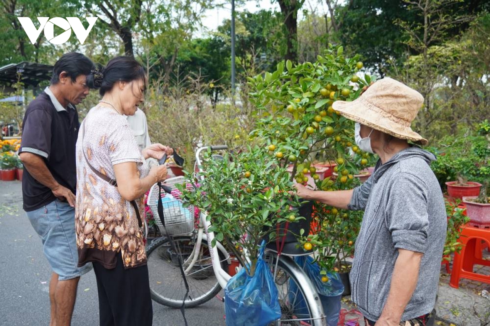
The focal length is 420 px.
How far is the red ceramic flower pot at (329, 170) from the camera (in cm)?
669.5
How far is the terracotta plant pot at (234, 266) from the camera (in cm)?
357.6
